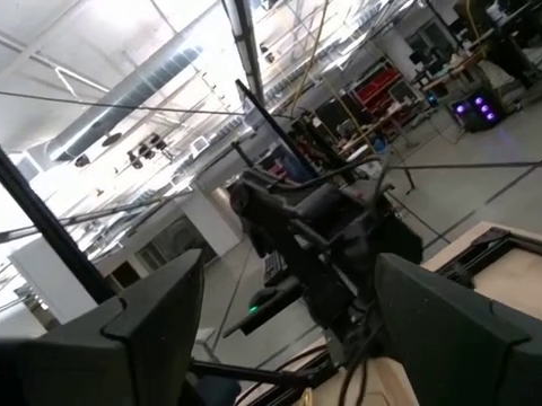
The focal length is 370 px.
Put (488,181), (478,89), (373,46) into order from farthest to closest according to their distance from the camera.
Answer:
(373,46), (478,89), (488,181)

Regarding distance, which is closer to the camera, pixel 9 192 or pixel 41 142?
pixel 9 192

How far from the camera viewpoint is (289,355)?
9.550 ft

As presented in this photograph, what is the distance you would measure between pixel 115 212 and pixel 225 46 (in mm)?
2736

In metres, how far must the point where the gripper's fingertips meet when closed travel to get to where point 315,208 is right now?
0.36

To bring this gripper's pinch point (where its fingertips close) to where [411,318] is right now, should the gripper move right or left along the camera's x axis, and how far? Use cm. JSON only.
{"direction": "right", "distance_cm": 2.6}

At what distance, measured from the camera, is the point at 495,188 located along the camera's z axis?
319.0 centimetres

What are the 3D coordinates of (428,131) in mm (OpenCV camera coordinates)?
(2365, -1079, 5608)

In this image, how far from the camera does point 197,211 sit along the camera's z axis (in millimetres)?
5377

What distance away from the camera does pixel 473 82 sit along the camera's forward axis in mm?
4852

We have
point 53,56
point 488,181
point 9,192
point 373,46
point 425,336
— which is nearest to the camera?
point 425,336

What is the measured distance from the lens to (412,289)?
3.36 inches

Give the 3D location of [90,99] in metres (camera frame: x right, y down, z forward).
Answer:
(-1.935, -1.109, 3.865)

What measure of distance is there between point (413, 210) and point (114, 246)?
3987 mm

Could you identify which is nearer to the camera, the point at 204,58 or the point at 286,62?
the point at 204,58

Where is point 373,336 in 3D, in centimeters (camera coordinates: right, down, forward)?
(13.1, 17.2, 47.6)

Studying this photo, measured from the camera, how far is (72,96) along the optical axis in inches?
142.70

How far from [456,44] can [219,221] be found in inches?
153.72

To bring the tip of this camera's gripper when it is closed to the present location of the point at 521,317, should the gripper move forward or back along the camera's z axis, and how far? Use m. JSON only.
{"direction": "back", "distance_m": 0.041}

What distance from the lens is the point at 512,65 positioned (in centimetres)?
446.7

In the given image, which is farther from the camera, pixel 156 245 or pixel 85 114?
pixel 156 245

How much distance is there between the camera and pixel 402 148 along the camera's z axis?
5.61m

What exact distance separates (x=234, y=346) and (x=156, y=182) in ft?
8.47

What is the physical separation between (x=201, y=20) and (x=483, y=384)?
12.670ft

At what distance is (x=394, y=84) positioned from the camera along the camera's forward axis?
5159 millimetres

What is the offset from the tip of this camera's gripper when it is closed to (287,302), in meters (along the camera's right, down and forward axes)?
(0.049, 0.329, 1.172)

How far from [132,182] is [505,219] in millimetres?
4389
